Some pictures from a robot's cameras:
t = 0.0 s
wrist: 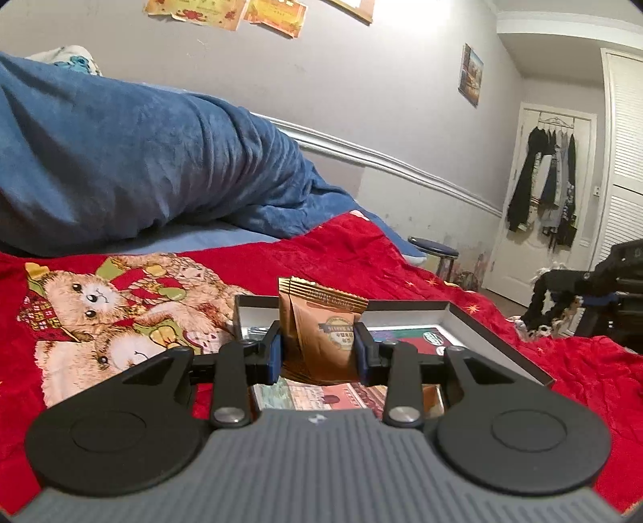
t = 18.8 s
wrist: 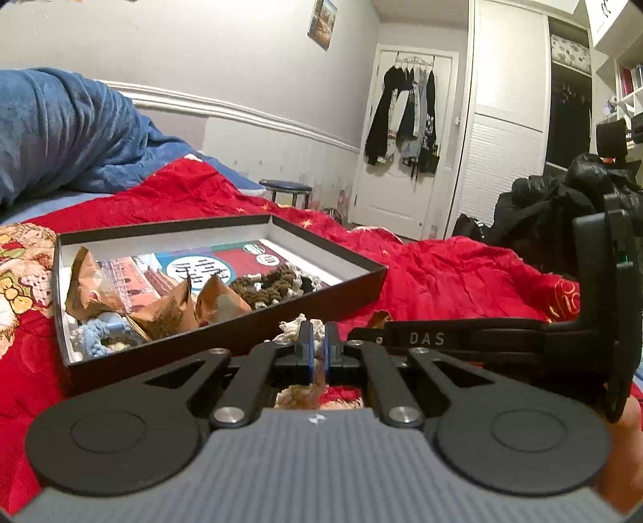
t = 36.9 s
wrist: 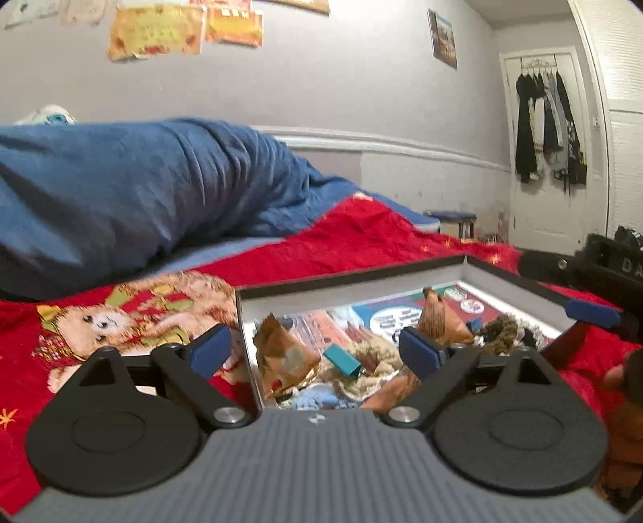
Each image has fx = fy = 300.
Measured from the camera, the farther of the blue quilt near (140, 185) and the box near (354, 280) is the blue quilt.
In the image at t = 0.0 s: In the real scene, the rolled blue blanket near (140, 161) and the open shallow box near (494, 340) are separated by 2.0 feet, point to point.
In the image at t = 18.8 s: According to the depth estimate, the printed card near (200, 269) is 1.1 feet from the camera.
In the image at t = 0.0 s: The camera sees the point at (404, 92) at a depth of 5.0 feet.
